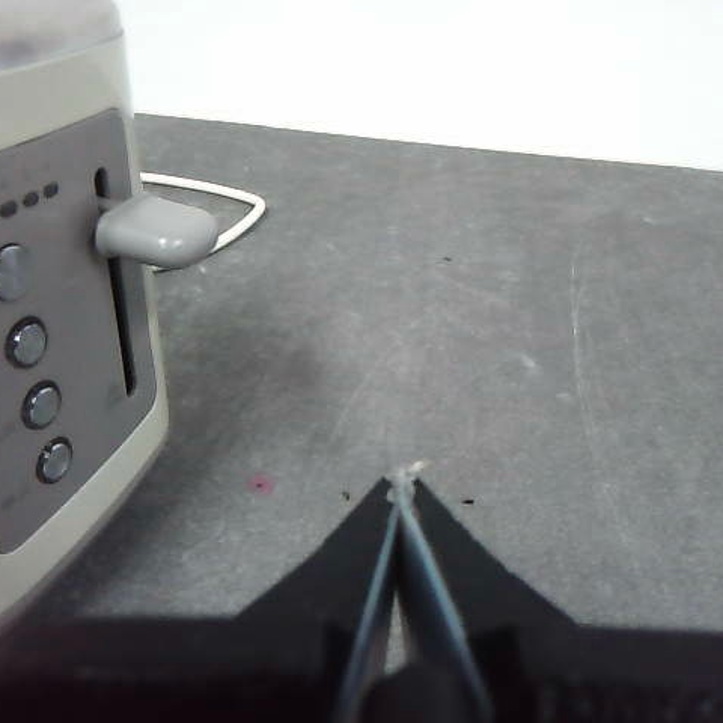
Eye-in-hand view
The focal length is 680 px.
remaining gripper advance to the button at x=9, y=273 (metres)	0.051
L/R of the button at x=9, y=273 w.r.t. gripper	left
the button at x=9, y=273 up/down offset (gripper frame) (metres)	0.031 up
